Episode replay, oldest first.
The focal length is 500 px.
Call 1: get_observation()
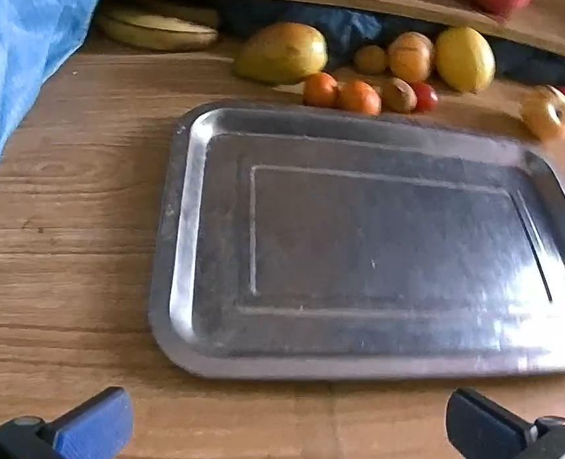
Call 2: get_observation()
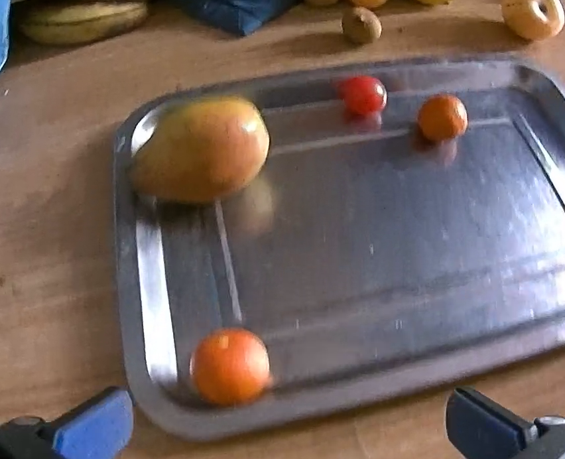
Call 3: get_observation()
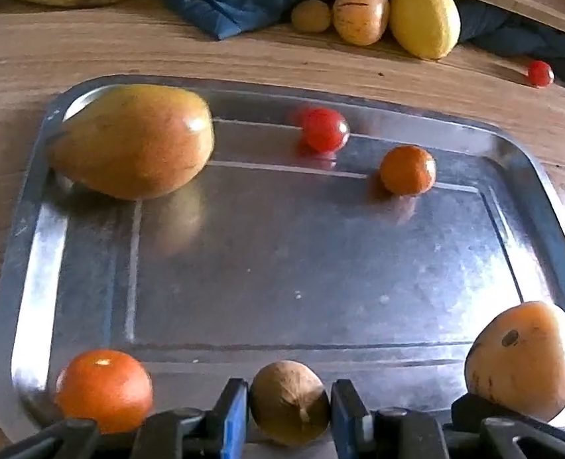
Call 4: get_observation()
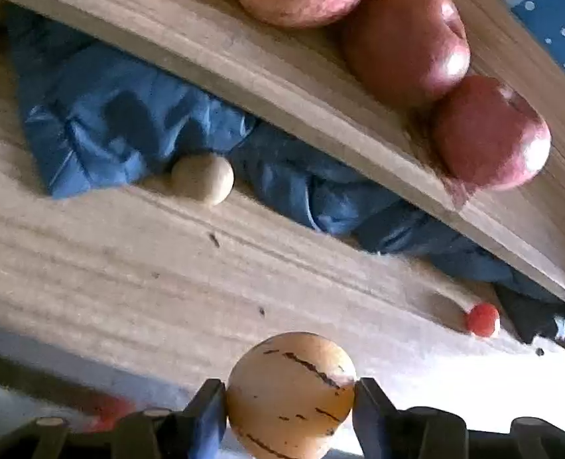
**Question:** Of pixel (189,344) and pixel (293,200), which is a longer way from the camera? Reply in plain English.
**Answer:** That would be pixel (293,200).

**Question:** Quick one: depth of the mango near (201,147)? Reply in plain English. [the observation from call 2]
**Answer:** 22.9 centimetres.

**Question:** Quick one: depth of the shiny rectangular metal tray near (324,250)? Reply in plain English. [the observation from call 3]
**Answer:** Looks like 23.4 centimetres.

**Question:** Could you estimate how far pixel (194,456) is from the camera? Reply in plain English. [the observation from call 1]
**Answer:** About 20.9 centimetres from the camera.

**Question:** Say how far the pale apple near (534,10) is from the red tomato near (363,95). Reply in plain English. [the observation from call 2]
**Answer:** Best guess: 17.6 centimetres.

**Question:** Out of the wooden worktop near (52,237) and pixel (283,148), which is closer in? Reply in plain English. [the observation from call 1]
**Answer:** The wooden worktop near (52,237) is nearer.

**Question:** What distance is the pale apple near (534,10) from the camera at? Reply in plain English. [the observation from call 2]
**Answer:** Somewhere near 32.0 centimetres.

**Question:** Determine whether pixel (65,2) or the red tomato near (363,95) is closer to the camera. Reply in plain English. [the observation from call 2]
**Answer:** I'd say the red tomato near (363,95).

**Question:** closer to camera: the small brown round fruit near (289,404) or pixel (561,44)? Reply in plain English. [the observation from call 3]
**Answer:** The small brown round fruit near (289,404), by the look of it.

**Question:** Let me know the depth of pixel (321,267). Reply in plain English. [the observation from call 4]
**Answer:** 27.8 centimetres, roughly.

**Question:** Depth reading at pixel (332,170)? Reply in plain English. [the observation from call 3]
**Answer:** 26.6 centimetres.

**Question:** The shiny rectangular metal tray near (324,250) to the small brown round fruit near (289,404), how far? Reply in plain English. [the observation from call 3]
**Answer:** It's about 10.6 centimetres.

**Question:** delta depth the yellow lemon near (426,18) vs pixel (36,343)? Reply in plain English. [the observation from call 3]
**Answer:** Close to 16.4 centimetres.

